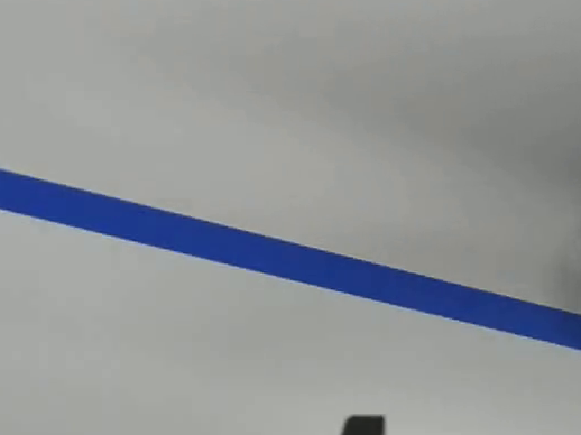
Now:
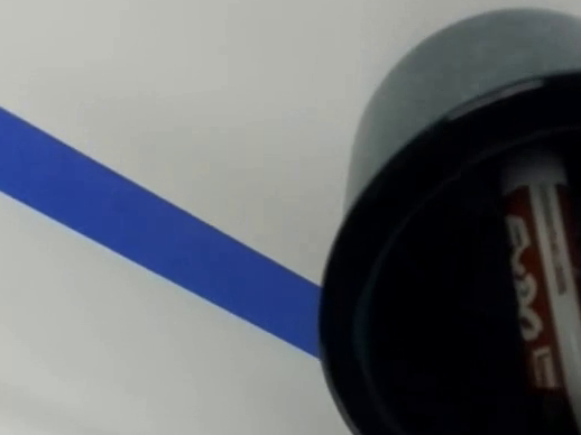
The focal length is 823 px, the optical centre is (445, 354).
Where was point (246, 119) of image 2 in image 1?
[521, 248]
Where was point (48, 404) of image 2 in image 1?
[442, 408]
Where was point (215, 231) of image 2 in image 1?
[515, 304]
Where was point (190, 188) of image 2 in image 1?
[498, 287]
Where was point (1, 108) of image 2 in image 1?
[403, 275]
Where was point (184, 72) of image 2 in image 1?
[487, 236]
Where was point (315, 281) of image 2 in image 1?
[572, 315]
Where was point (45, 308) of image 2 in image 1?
[435, 362]
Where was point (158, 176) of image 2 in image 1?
[482, 286]
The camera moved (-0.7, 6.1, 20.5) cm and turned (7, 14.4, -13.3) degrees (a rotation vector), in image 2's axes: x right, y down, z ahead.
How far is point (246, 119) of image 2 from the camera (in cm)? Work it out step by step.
In image 1: (521, 248)
Lens distortion: small
Corrected for the turn = (521, 248) rotated by (-7, -14.4, 13.3) degrees = (325, 345)
Disparity in y = 345 − 119 = 226 px
Pixels from centre = 345 − 354 = -9 px
Depth = (focal length × move down − pixels from centre × move ahead) ÷ disparity = (823 × 6.1 − (-9) × 20.5) ÷ 226 = (5020.3 − (-184.5)) ÷ 226 = 5204.8 ÷ 226 = 23.0 cm
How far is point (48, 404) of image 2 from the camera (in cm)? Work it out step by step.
In image 1: (442, 408)
Lens distortion: small
Corrected for the turn = (442, 408) rotated by (-7, -14.4, 13.3) degrees = (205, 487)
Disparity in x = 205 − 48 = 157 px
Pixels from centre = 205 − 445 = -240 px
Depth = (focal length × move right − pixels from centre × move ahead) ÷ disparity = (823 × (-0.7) − (-240) × 20.5) ÷ 157 = (-576.1 − (-4920)) ÷ 157 = 4343.9 ÷ 157 = 27.7 cm
